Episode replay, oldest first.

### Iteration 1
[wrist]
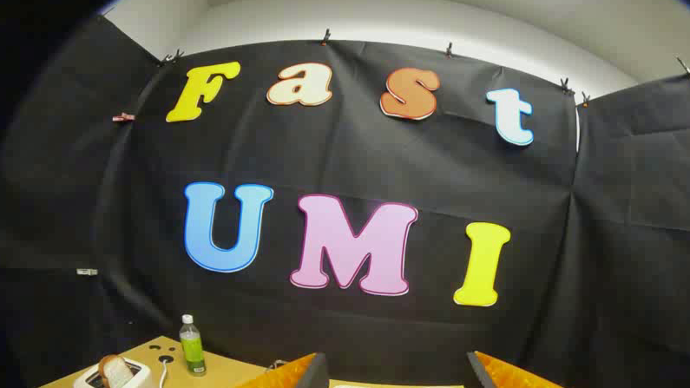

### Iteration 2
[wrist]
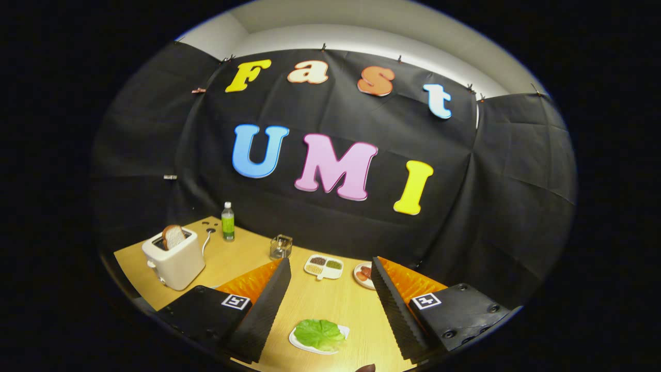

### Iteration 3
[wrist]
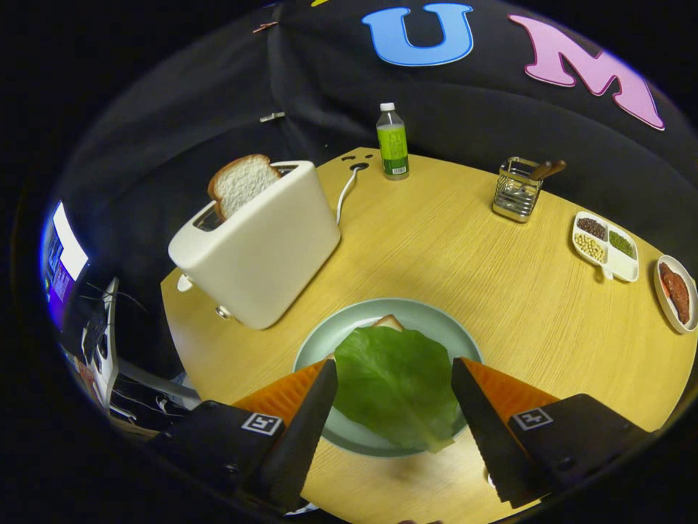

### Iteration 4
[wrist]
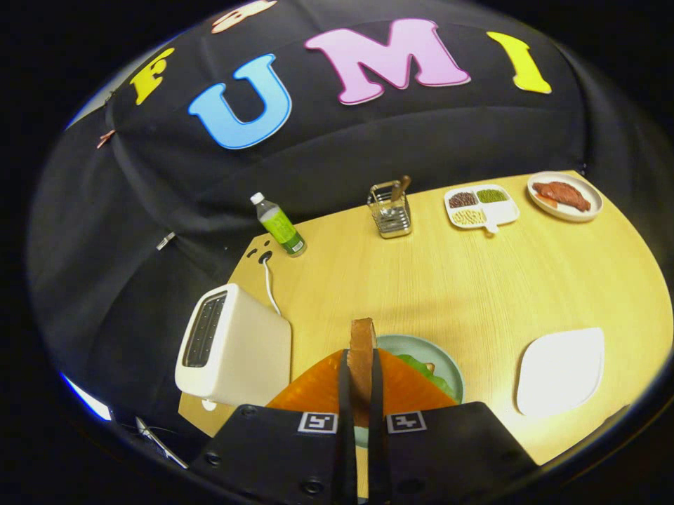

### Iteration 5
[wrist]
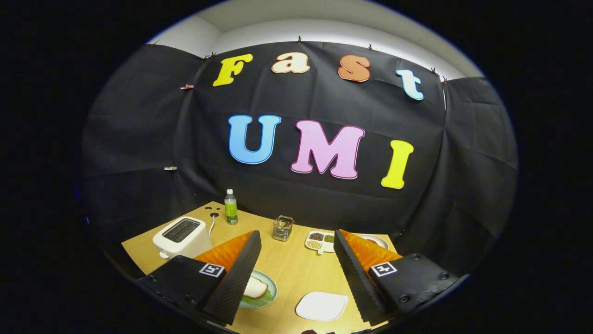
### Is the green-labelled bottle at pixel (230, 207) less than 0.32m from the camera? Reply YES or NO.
NO

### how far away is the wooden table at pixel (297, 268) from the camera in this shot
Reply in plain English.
Looking through the camera, the wooden table at pixel (297, 268) is about 0.455m away.

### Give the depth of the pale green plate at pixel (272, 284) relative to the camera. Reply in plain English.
The distance between the lens and the pale green plate at pixel (272, 284) is 0.339m.

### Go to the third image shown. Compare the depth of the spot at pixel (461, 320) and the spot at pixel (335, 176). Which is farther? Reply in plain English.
Of the spot at pixel (461, 320) and the spot at pixel (335, 176), the one sitting further away is the spot at pixel (335, 176).

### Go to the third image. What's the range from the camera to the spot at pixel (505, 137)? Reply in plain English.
The distance between the camera and the spot at pixel (505, 137) comes out to 0.399m.

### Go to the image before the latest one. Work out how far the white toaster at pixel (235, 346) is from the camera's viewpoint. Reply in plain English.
In camera coordinates, the white toaster at pixel (235, 346) has a depth of 0.263m.

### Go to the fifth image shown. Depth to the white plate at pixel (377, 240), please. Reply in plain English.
The white plate at pixel (377, 240) appears at a camera distance of 0.603m.

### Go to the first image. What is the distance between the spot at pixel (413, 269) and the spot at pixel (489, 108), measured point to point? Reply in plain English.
The actual distance between the spot at pixel (413, 269) and the spot at pixel (489, 108) is close to 0.726m.

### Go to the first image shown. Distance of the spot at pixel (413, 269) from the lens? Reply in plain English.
Along the camera's viewing axis, the spot at pixel (413, 269) is 0.794m out.

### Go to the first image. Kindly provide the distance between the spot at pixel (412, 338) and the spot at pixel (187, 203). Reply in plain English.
Going straight from the spot at pixel (412, 338) to the spot at pixel (187, 203) covers 0.920m.

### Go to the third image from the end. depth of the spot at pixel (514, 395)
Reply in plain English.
Judging by eye, the spot at pixel (514, 395) is 0.073m from the camera.

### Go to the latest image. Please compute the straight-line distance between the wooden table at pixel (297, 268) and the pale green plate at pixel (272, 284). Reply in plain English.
The wooden table at pixel (297, 268) and the pale green plate at pixel (272, 284) sit about 0.137m from each other.

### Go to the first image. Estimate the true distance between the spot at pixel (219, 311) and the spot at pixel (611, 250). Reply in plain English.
Measured point to point, the spot at pixel (219, 311) and the spot at pixel (611, 250) are 1.304m apart.

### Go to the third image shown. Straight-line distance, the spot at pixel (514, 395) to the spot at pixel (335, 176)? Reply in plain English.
The estimated distance from the spot at pixel (335, 176) to the spot at pixel (514, 395) is 0.678m.

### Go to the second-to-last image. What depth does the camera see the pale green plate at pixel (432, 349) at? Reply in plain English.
The distance between the camera and the pale green plate at pixel (432, 349) comes out to 0.263m.

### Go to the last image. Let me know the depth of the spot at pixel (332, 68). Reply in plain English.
The spot at pixel (332, 68) lies at roughly 0.686m from the camera.

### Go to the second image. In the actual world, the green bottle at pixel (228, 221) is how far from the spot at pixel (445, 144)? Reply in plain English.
The direct distance between the green bottle at pixel (228, 221) and the spot at pixel (445, 144) works out to 1.183m.

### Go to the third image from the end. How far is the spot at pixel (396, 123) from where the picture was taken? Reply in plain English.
From the lens, the spot at pixel (396, 123) is about 0.413m away.

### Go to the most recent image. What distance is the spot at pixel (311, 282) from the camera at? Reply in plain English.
The spot at pixel (311, 282) has a depth from the camera of 0.382m.

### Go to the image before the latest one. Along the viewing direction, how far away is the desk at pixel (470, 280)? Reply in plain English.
Along the camera's viewing axis, the desk at pixel (470, 280) is 0.331m out.

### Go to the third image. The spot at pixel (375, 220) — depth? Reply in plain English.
In camera coordinates, the spot at pixel (375, 220) has a depth of 0.443m.

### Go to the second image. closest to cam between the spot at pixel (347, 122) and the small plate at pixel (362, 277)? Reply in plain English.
Looking at the spot at pixel (347, 122) and the small plate at pixel (362, 277), the camera sits closer to the small plate at pixel (362, 277).

